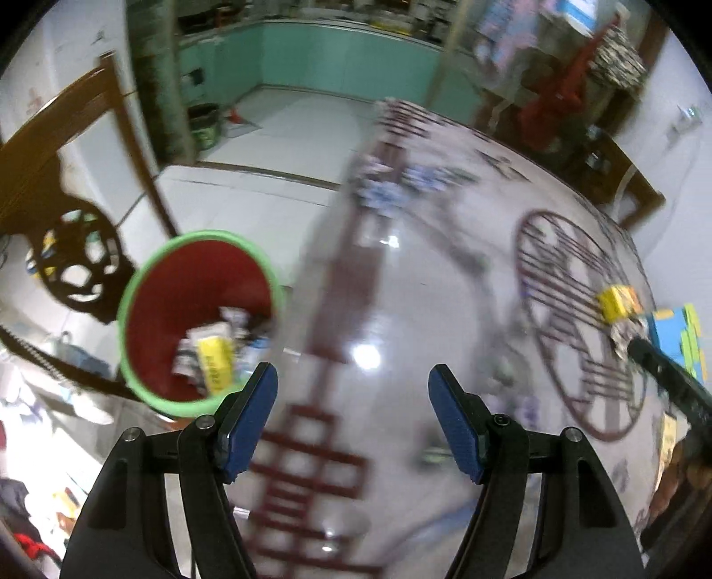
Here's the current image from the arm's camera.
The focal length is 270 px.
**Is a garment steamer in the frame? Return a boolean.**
false

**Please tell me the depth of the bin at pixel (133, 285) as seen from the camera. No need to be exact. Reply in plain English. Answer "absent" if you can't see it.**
In this image, the depth of the bin at pixel (133, 285) is roughly 29 centimetres.

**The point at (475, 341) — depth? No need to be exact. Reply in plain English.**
The distance from the camera to the point at (475, 341) is 25 centimetres.

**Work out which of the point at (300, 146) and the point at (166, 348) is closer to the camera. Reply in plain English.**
Of the point at (300, 146) and the point at (166, 348), the camera is closer to the point at (166, 348).

